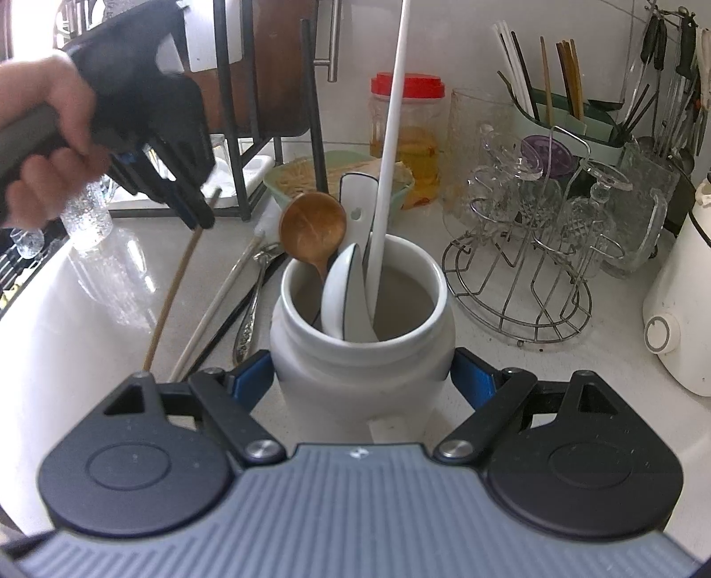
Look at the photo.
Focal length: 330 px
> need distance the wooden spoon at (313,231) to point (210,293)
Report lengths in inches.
9.0 in
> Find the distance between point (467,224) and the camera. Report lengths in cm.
39.4 cm
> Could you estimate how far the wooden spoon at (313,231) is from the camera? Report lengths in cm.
11.0 cm
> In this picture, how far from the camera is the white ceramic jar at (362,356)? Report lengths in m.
0.091 m
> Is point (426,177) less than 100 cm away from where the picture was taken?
yes
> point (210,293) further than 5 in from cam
yes
